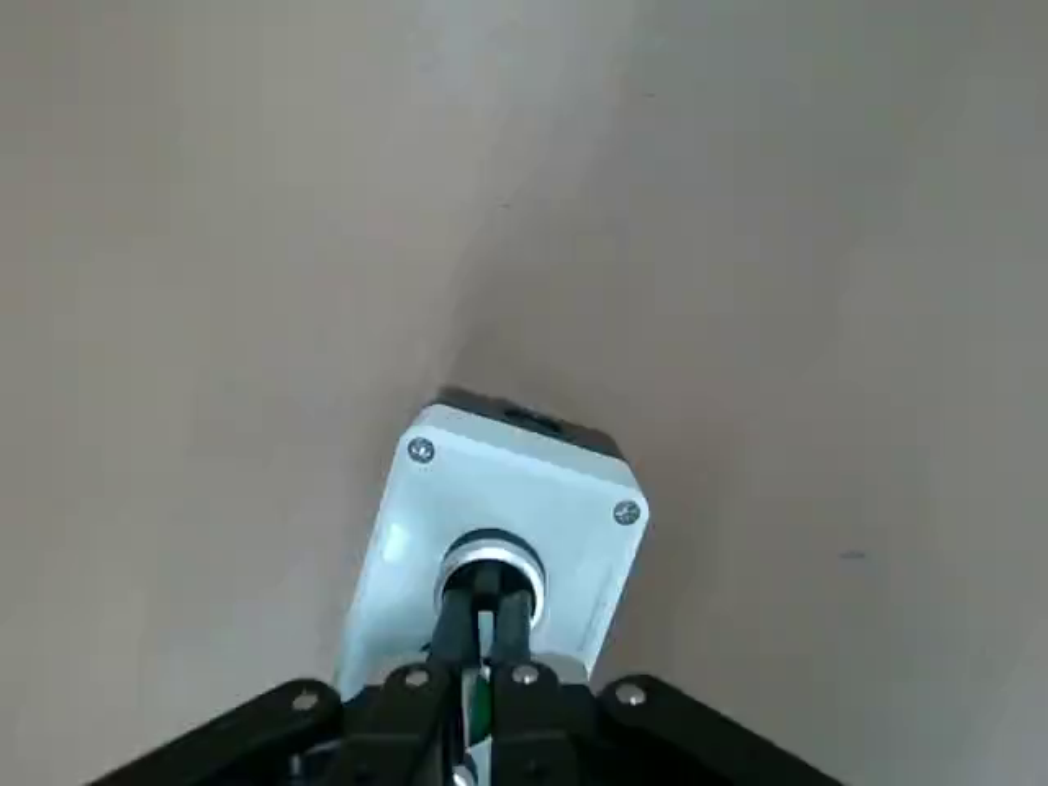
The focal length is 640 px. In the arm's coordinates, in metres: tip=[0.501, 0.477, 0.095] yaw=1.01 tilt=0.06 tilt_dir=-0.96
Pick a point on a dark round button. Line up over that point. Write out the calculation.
Dark round button: pixel (488, 569)
Spot straight below the gripper: (509, 503)
Gap right in the image ≈ -0.001 m
Gap up in the image ≈ 0.010 m, after correcting for the viewing angle (in raw pixels, the point is below the landing spot)
Image right, in the arm's axes = (cos(yaw), sin(yaw)) = (cos(1.01), sin(1.01)) = (0.532, 0.847)
Image up, in the arm's axes = (-sin(yaw), cos(yaw)) = (-0.847, 0.532)
Move = gap right · image right + gap up · image up = -0.001 · (0.532, 0.847) + 0.010 · (-0.847, 0.532) = (-0.009, 0.004) m
Goal = tip + move = (0.501, 0.477) + (-0.009, 0.004) = (0.492, 0.481) m
Length of the move = √((-0.009)² + 0.004²) = 0.010 m
Lined up before the move (within 0.02 m)? 0.010 < 0.02, so yes
